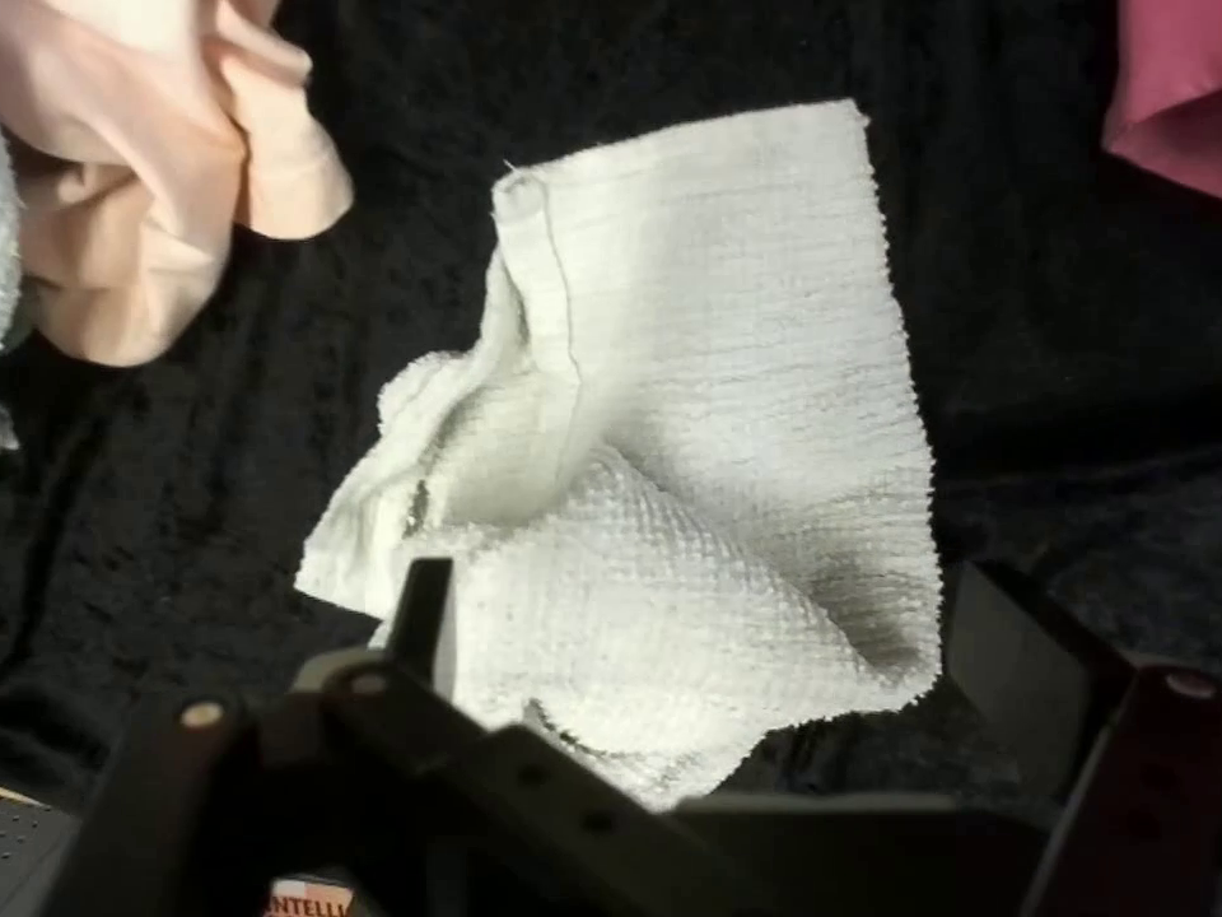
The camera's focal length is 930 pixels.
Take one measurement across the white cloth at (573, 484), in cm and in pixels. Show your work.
Actual size ≈ 19.8 cm
Opposite edges: (310, 536), (918, 418)
Size in pixels = √((918 − 310)² + (536 − 418)²) = 619 px
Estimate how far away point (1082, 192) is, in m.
0.255
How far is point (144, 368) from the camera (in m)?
0.335
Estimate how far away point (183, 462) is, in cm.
34.7
